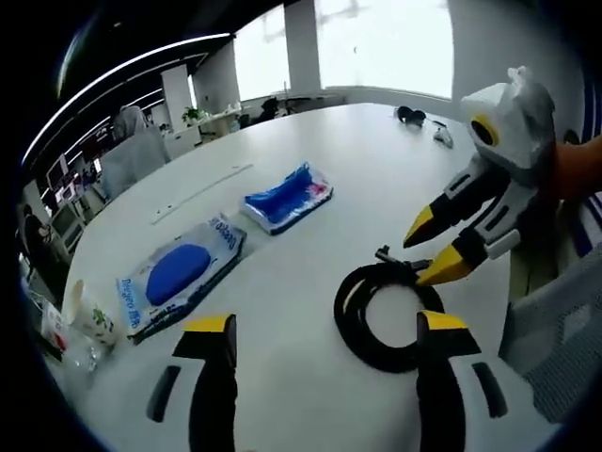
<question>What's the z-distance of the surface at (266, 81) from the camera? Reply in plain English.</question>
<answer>That's 110.1 in.</answer>
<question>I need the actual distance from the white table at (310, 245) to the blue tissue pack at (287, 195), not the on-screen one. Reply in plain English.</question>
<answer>About 4.0 in apart.</answer>
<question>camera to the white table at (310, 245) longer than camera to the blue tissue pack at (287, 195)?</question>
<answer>no</answer>
